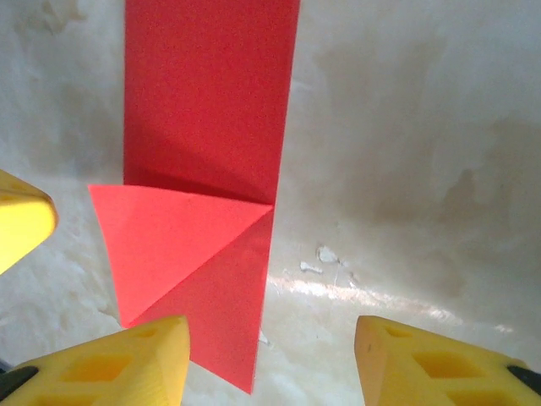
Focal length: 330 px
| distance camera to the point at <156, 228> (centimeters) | 17.7 |
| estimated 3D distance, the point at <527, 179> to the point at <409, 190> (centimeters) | 3.5 |
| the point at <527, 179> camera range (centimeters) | 10.3 |
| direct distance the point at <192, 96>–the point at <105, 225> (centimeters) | 9.2 |
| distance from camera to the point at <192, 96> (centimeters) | 16.1 |
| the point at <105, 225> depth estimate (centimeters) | 19.3 |
